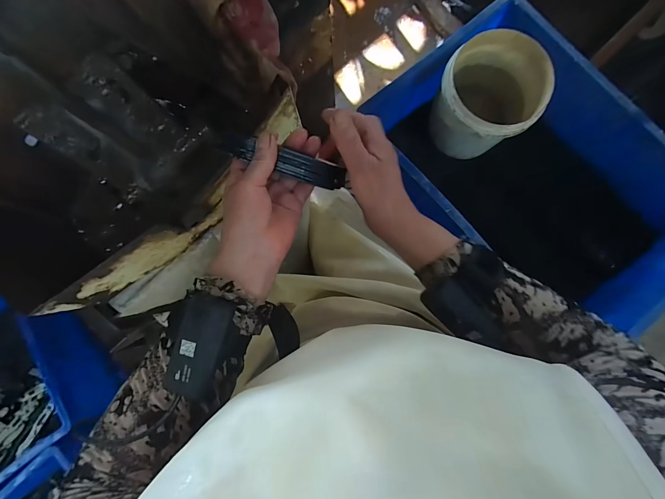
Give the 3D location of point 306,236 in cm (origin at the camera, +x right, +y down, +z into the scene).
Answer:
(-5.0, -2.4, 59.8)

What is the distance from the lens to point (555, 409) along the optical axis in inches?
6.56

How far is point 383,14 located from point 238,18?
1.234 metres

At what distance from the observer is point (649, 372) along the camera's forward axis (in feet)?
0.712

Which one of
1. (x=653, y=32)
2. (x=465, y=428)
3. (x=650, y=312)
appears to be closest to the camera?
(x=465, y=428)

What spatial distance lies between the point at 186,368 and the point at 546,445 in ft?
0.710

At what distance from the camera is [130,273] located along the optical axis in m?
0.470

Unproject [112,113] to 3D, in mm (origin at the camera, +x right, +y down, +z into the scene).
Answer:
(-328, -202, 461)

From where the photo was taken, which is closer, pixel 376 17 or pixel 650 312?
pixel 650 312

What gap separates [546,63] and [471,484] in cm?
56.9

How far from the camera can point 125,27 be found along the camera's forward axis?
1.327 ft

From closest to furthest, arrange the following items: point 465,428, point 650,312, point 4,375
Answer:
point 465,428, point 650,312, point 4,375

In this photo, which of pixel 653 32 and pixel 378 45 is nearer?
pixel 653 32

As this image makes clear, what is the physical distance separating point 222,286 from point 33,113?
0.394 m

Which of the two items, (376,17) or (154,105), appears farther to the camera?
(376,17)

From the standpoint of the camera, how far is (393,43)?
4.403ft

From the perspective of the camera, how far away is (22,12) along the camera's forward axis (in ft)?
1.118

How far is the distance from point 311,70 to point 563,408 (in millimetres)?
797

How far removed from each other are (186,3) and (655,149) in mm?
724

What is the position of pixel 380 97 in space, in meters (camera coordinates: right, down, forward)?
(0.079, -0.252, 0.514)

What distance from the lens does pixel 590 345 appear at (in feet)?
0.831

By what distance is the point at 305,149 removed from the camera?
323 millimetres

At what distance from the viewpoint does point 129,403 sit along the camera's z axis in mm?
239
